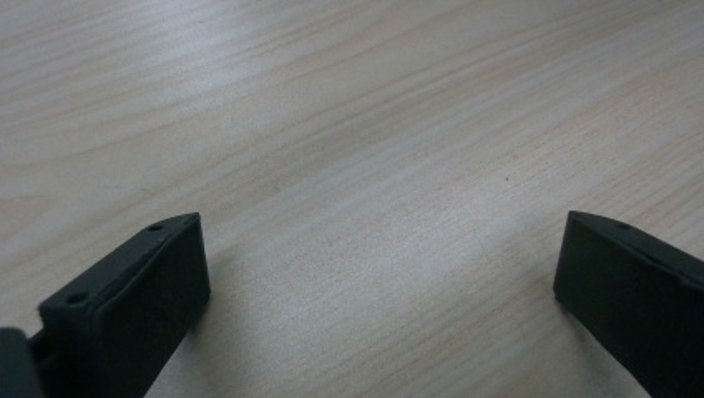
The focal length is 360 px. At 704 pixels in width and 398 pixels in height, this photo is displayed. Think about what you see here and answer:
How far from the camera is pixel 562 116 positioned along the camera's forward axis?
156 millimetres

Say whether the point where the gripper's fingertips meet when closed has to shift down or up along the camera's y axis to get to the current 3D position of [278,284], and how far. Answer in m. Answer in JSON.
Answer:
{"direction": "down", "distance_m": 0.022}

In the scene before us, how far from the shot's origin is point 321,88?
16.3cm

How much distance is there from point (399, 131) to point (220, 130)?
76 mm

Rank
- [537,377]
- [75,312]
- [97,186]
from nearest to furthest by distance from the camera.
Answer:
[75,312] < [537,377] < [97,186]

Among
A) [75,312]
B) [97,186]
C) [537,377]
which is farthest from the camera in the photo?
[97,186]

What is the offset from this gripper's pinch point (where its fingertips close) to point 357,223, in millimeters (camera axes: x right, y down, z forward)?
(-8, 1, 20)

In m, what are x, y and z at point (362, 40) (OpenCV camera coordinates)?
(0.005, -0.079, 0.178)

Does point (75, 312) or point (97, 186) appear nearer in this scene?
point (75, 312)

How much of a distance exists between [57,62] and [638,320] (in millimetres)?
241

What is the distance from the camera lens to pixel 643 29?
0.18 m

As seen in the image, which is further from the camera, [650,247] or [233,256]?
[233,256]

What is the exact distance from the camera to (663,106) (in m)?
0.16

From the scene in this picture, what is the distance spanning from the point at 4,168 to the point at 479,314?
0.627 ft

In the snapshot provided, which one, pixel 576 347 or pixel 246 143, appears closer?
pixel 576 347

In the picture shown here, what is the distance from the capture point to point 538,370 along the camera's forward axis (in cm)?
11.2

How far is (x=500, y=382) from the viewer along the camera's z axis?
0.11 meters

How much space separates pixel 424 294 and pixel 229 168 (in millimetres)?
89

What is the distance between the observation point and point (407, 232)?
132 mm

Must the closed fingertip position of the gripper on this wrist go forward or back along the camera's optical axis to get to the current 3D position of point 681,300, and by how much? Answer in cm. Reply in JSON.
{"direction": "back", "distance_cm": 4.9}

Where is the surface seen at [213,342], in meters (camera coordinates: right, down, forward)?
(-0.045, 0.046, 0.115)

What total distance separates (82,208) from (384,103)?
0.13 m

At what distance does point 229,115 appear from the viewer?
156 millimetres

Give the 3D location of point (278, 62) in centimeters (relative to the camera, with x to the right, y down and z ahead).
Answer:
(-3.5, -6.5, 17.1)

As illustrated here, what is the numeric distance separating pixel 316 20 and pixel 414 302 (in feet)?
0.48

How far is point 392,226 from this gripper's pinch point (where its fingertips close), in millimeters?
20

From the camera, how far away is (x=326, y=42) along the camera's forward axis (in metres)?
0.18
